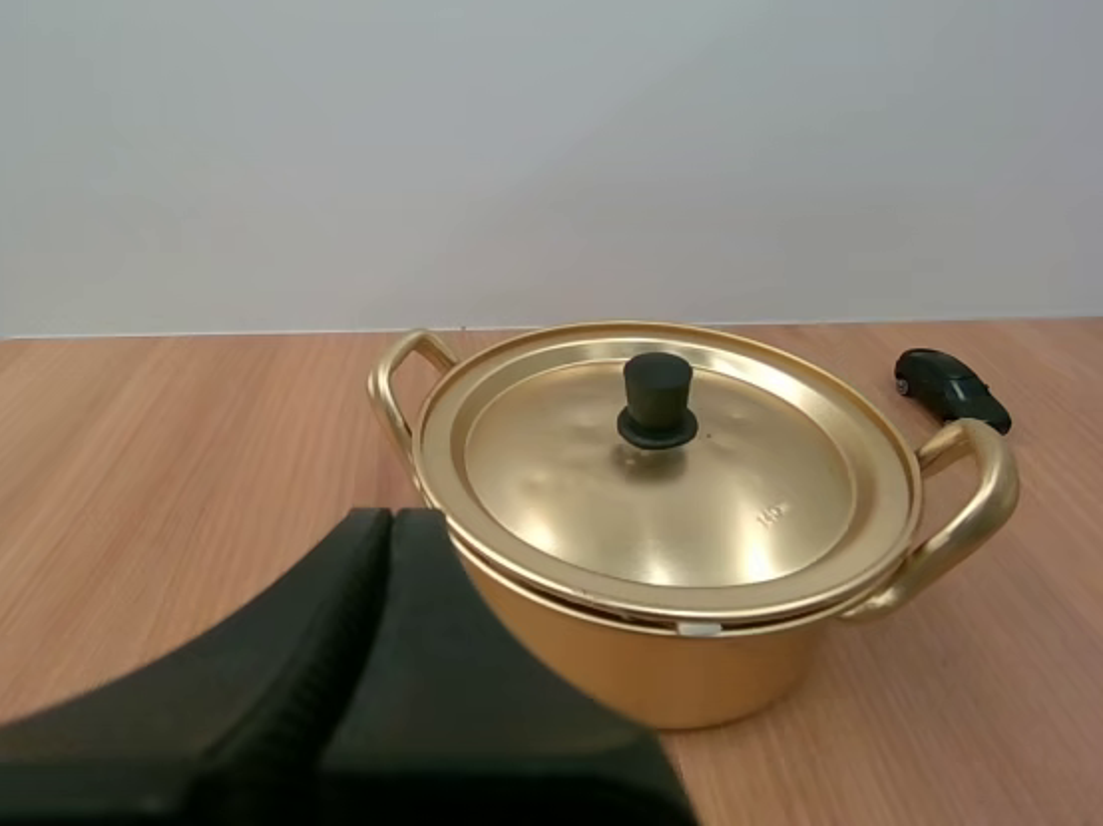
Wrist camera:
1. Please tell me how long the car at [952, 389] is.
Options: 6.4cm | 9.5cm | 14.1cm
6.4cm
